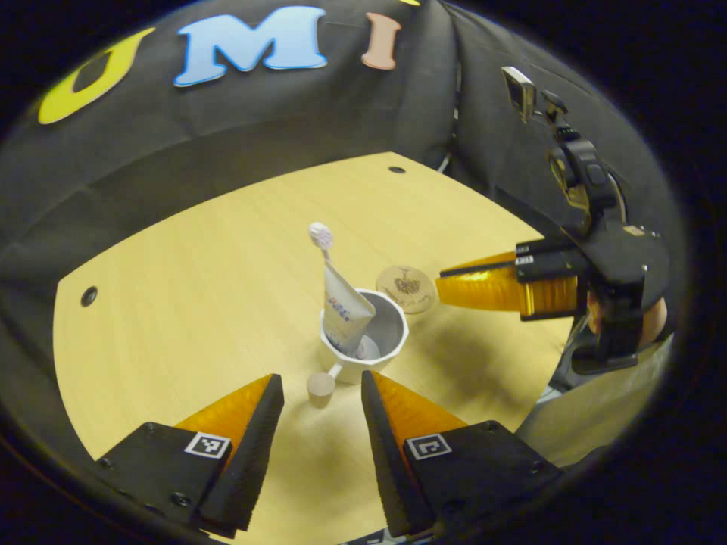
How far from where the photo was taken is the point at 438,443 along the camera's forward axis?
0.064 meters

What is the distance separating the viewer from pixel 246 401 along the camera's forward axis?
0.311 ft

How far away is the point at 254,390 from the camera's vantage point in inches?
4.19

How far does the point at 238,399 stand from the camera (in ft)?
0.312

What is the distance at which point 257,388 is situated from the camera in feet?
0.359

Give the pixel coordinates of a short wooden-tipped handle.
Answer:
(320, 384)

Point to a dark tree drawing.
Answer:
[407, 288]

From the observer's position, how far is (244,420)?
7.8cm

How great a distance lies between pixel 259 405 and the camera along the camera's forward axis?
0.093m

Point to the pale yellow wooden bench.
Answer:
(182, 303)

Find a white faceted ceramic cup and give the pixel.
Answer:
(363,344)
